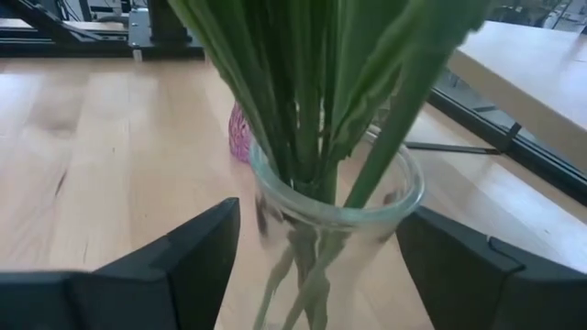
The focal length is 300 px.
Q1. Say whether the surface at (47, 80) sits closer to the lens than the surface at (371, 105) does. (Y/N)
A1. N

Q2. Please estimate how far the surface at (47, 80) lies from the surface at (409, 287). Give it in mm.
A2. 463mm

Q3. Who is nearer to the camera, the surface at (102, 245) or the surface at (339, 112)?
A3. the surface at (339, 112)

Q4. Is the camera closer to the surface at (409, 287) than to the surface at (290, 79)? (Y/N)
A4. N

